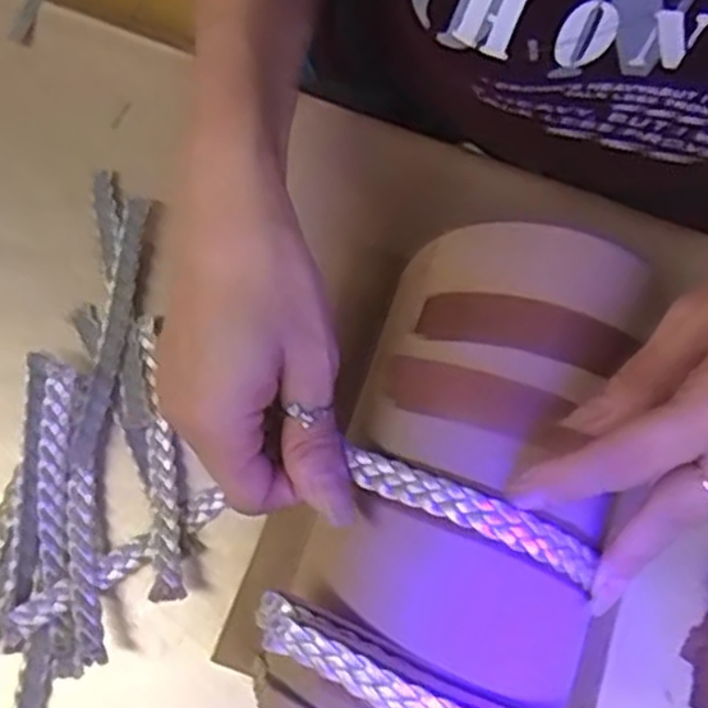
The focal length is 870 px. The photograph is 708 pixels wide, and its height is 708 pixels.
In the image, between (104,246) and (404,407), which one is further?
(104,246)

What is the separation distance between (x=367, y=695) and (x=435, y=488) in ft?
0.23

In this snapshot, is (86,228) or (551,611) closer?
(551,611)

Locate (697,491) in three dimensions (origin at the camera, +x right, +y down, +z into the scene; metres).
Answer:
(0.110, 0.044, 0.286)

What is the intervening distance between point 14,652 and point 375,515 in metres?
0.19

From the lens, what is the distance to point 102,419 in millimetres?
409

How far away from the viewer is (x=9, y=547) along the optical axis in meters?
0.40

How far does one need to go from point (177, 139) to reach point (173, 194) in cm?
3.0

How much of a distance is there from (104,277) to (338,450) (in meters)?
0.18

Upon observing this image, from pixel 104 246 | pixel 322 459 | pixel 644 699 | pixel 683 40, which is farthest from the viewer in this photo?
pixel 104 246

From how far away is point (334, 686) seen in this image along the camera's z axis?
0.28m

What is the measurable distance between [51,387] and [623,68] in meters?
0.27

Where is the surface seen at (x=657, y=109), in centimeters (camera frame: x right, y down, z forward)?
(10.6, -8.5, 31.4)

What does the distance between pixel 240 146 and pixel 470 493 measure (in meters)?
0.14

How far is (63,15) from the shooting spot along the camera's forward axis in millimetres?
471

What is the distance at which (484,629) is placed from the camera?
1.005 ft

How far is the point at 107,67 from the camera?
462 millimetres

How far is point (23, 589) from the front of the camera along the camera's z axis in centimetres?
38.8

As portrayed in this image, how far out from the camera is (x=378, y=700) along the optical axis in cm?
28.0

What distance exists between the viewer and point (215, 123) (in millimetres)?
315

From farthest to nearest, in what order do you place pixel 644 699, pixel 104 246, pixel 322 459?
pixel 104 246 > pixel 644 699 > pixel 322 459

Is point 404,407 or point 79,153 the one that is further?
point 79,153

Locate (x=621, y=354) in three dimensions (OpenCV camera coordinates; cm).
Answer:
(9.3, 0.0, 31.0)
